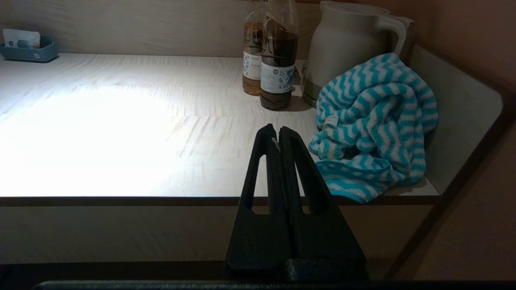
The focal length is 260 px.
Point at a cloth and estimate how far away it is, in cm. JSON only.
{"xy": [377, 106], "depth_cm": 36.3}
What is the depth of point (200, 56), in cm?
75.0
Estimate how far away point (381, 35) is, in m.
0.439
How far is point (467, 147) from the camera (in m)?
0.322
